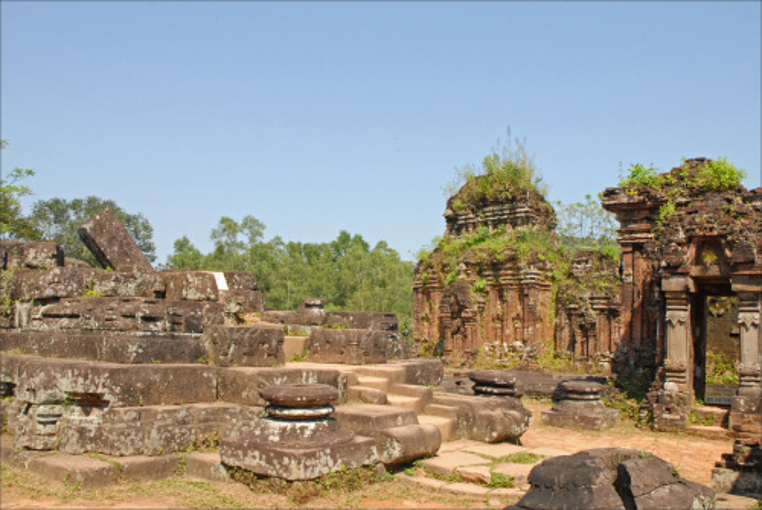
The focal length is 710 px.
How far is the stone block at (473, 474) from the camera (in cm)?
655.9
